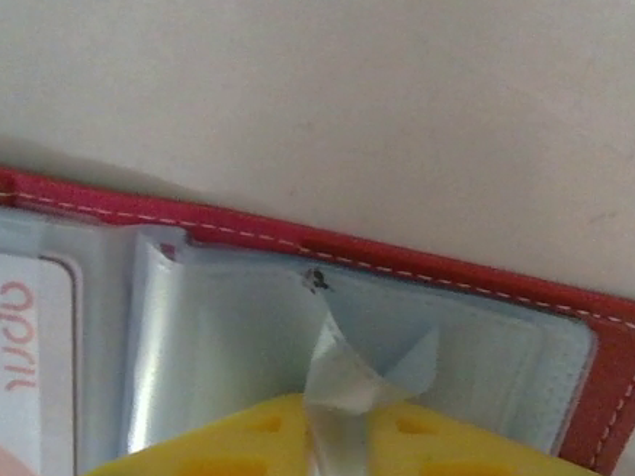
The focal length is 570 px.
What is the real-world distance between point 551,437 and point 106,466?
0.07 m

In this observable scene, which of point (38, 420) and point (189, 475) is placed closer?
point (189, 475)

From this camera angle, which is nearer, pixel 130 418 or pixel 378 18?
pixel 378 18

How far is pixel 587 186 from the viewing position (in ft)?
0.26

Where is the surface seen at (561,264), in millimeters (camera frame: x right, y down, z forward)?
(36, 4, 84)

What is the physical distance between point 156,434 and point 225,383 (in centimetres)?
1.4

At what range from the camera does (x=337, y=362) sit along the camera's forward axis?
0.282ft

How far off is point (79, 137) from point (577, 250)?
75mm

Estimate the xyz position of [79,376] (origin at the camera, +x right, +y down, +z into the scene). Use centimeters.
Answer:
(-3.7, 2.1, 9.0)

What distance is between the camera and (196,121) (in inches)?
3.18

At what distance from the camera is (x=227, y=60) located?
7.7 centimetres

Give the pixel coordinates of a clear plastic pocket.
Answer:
[359,372]

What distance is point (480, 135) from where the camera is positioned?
0.08 m

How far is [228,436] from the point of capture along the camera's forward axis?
76mm

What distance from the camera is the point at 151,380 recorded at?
3.47 inches

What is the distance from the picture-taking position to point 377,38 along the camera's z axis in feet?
0.24

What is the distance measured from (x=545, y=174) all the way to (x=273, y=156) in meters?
0.04
